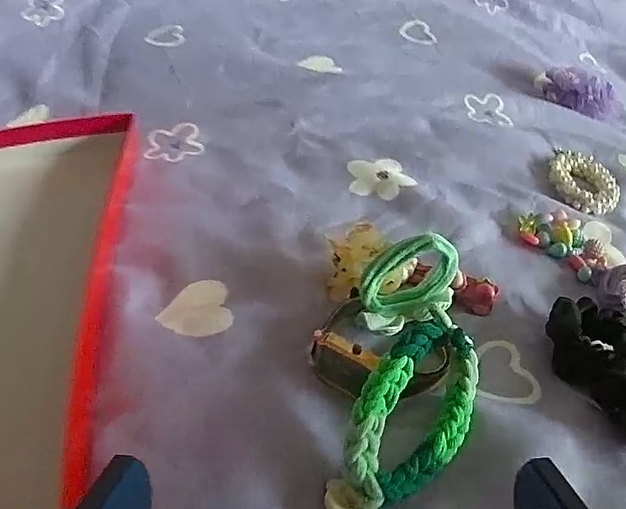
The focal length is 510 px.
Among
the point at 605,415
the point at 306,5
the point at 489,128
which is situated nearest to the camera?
the point at 605,415

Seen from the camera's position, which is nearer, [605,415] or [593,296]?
[605,415]

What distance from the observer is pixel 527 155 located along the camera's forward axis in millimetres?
348

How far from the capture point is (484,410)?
188mm

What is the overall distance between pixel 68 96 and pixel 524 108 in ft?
1.265

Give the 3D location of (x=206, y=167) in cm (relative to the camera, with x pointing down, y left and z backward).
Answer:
(-5.7, 6.8, -31.7)

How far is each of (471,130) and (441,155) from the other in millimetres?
50

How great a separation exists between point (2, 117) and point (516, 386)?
0.424m

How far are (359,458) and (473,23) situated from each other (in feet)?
1.663

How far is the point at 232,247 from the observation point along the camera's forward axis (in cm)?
26.5

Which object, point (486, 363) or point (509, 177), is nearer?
point (486, 363)

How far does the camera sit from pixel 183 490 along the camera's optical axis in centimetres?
16.2

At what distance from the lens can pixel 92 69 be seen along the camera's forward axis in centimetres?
39.9

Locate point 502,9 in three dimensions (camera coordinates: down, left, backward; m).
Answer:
(-0.300, -0.219, -0.528)

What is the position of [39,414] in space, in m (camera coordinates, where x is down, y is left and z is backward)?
(0.063, 0.117, -0.185)

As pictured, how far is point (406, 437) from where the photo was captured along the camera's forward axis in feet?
0.597

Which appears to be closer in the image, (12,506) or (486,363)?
(12,506)

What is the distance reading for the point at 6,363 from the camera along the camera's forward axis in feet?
0.667

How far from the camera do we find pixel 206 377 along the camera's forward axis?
0.200 meters

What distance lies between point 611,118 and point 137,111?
42.8 cm

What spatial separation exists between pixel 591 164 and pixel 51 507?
1.324 feet

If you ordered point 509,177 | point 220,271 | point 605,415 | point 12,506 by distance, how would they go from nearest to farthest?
point 12,506 < point 605,415 < point 220,271 < point 509,177

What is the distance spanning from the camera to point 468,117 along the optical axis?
14.78 inches
